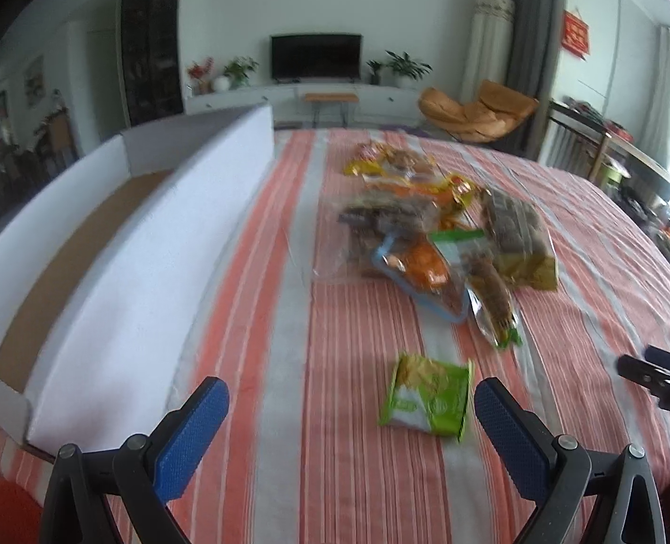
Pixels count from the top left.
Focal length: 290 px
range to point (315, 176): 16.6 in
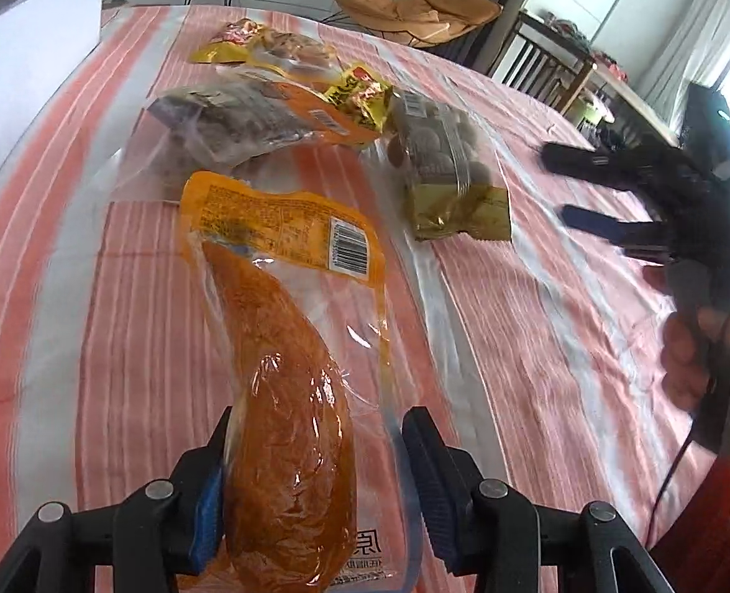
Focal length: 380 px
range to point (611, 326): 11.3 in
